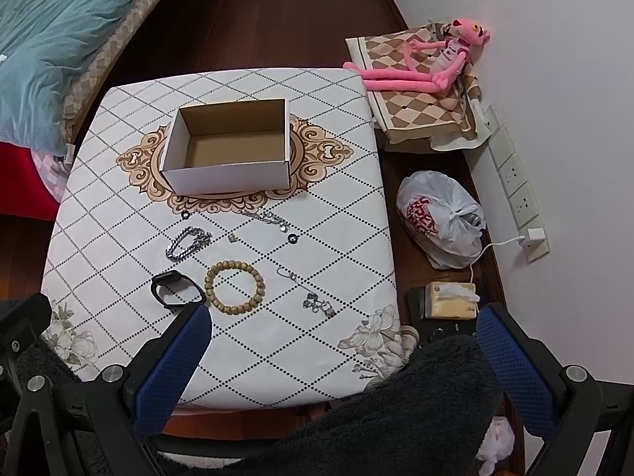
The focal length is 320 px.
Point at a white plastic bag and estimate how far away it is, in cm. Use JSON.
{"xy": [444, 220], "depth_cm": 77.0}
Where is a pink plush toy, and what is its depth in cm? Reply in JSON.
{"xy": [462, 47], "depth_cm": 79.7}
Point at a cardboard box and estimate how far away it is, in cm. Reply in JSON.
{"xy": [221, 148], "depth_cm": 48.2}
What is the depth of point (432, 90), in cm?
90.7
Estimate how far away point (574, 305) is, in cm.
53.2
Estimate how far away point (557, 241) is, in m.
0.596
